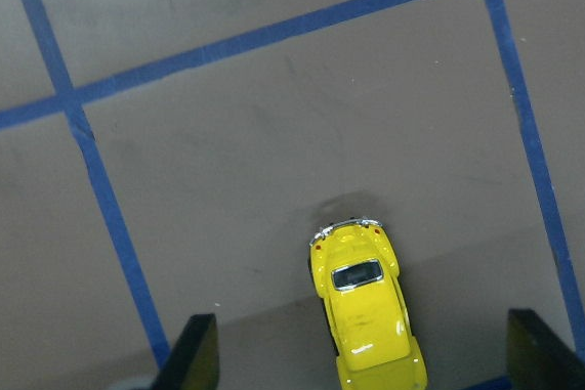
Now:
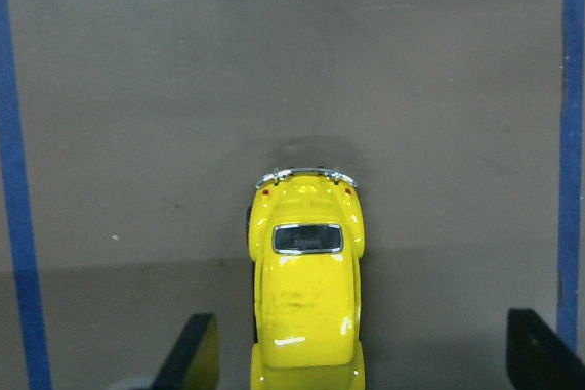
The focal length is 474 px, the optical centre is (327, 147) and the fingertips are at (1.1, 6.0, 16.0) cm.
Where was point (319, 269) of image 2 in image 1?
[370, 294]
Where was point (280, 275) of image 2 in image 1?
[344, 305]
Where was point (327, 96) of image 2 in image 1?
[344, 164]
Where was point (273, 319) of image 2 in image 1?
[346, 337]
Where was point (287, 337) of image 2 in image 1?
[360, 346]
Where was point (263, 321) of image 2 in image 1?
[340, 340]
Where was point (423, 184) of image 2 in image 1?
[431, 209]
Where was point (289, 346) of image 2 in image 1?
[363, 353]
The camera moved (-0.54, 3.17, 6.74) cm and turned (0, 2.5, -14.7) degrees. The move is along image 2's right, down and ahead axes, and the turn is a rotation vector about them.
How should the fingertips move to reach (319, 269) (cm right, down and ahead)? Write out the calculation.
Same point in image 1: (370, 294)
Lens distortion: small
With the camera's turn undone = (370, 294) rotated by (0, -2.5, 14.7) degrees = (311, 297)
Parallax in y = 297 − 269 = 28 px
Pixels from centre = 297 − 147 = 150 px
Depth = (focal length × move down − pixels from centre × move ahead) / parallax = (474 × 3.17 − 150 × 6.74) / 28 = (1502.58 − 1011) / 28 = 491.58 / 28 = 17.6 cm
Right of the camera = (x − centre x) × depth / focal length = (319 − 327) × 17.6 / 474 = -0.3 cm
Down from the camera = (y − centre y) × depth / focal length = (269 − 147) × 17.6 / 474 = 4.5 cm
Offset = (right, down, depth) − fingertips = (-0.3, 4.5, 17.6) − (1.1, 6.0, 16.0) = (-1.4, -1.5, 1.6) cm
Between the fingers? no
